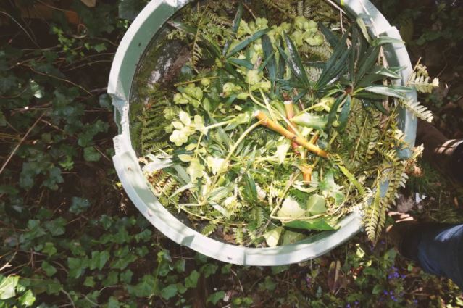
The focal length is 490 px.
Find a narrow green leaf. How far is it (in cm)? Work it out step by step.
Location: (295, 61)
Edge pixels: (285, 33), (306, 85)
Size in pixels = √((306 - 285)² + (85 - 33)²) = 56 px
Physical size ≈ 9.3 cm
Distance from the camera = focal length × physical size / size in pixels = 490 × 9.3 / 56 = 81.4 cm
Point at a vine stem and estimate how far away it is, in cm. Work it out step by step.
Location: (233, 151)
Edge pixels: (209, 192), (261, 119)
Size in pixels = √((261 - 209)² + (192 - 119)²) = 90 px
Physical size ≈ 14.3 cm
Distance from the camera = focal length × physical size / size in pixels = 490 × 14.3 / 90 = 77.9 cm
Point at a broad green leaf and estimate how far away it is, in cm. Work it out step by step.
Location: (314, 224)
Edge pixels: (284, 224), (336, 223)
Size in pixels = √((336 - 284)² + (224 - 223)²) = 52 px
Physical size ≈ 8.3 cm
Distance from the camera = focal length × physical size / size in pixels = 490 × 8.3 / 52 = 78.2 cm
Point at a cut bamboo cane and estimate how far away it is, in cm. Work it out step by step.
Location: (289, 134)
Edge pixels: (254, 114), (327, 156)
Size in pixels = √((327 - 254)² + (156 - 114)²) = 84 px
Physical size ≈ 13.6 cm
Distance from the camera = focal length × physical size / size in pixels = 490 × 13.6 / 84 = 79.3 cm
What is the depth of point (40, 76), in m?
0.951
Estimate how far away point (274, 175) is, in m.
0.834
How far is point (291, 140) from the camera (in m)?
0.802
